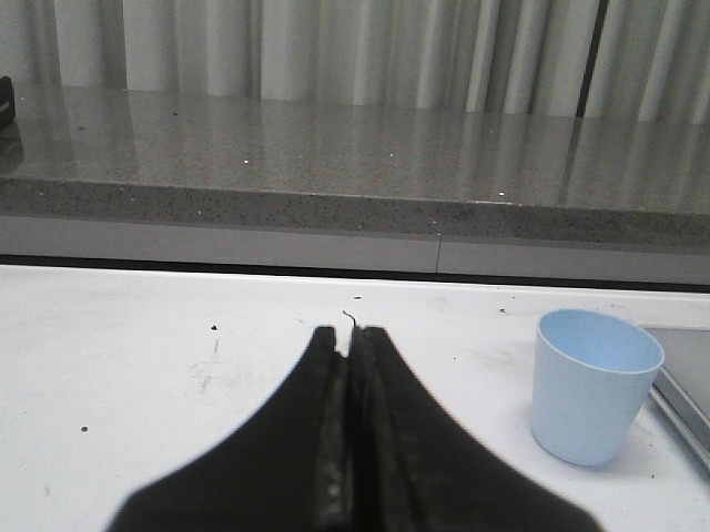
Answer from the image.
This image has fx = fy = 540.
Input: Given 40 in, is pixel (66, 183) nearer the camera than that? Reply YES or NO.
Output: YES.
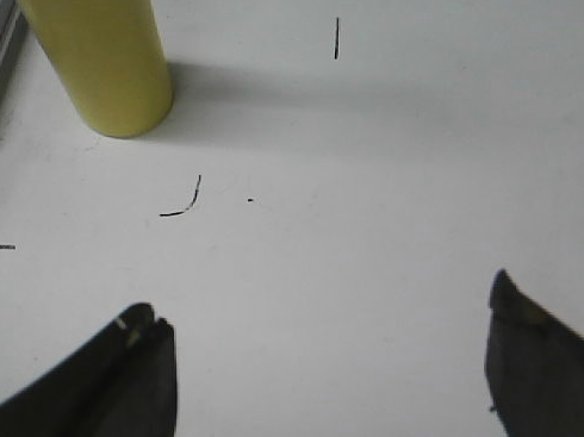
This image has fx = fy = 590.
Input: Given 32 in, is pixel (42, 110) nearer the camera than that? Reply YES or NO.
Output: YES.
